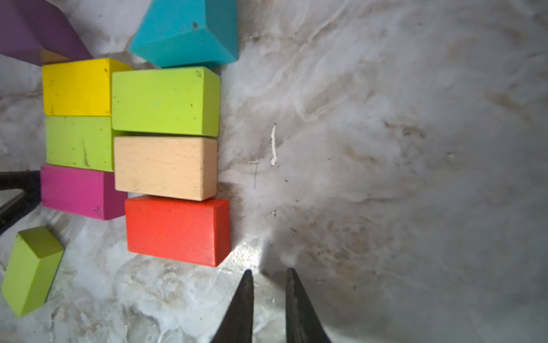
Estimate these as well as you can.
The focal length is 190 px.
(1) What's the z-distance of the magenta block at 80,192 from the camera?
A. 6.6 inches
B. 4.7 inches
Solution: B
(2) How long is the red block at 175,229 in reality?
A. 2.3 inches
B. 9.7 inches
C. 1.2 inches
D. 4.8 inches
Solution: A
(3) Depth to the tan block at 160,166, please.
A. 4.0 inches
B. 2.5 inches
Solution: A
